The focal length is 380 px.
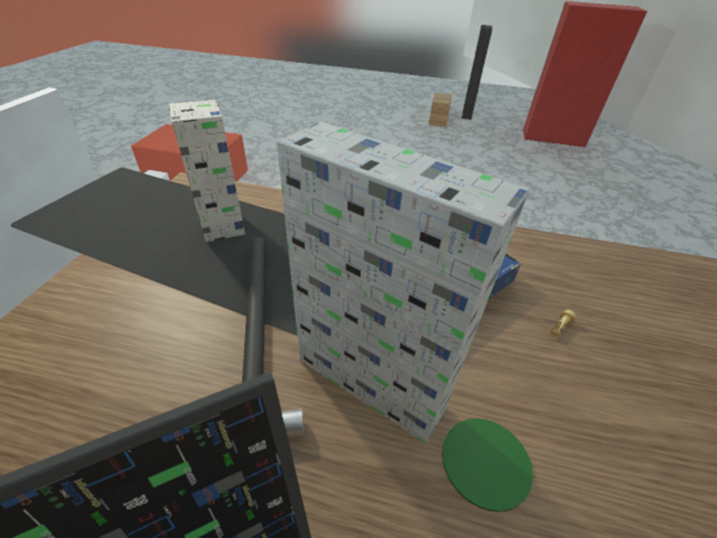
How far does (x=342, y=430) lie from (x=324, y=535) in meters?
0.098

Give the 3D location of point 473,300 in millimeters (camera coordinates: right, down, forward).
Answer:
(80, 22, 267)

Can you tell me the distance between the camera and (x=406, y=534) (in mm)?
355

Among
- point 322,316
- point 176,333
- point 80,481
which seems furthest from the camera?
point 176,333

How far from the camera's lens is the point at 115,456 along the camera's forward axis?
0.653ft

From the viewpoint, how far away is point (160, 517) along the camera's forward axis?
0.775 ft

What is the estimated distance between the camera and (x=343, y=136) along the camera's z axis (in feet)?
1.008

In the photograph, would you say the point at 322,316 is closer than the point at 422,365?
No

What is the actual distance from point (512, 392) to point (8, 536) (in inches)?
17.97

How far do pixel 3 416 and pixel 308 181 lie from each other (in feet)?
1.437

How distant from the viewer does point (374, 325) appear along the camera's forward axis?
1.156 ft

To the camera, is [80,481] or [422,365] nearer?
[80,481]

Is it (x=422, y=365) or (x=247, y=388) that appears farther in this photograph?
(x=422, y=365)

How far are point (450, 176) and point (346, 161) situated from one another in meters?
0.074

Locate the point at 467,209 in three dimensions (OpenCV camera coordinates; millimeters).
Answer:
(67, -37, 234)

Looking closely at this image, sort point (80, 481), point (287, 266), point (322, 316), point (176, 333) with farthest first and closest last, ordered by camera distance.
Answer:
1. point (287, 266)
2. point (176, 333)
3. point (322, 316)
4. point (80, 481)

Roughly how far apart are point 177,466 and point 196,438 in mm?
22

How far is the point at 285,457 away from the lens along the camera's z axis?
0.873 feet

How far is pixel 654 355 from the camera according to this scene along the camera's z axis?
518 millimetres

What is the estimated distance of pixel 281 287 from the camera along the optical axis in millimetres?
585

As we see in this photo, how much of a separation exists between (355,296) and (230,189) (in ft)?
1.214

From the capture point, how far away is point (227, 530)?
10.83 inches

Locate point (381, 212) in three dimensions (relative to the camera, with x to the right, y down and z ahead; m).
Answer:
(0.016, -0.040, 0.272)
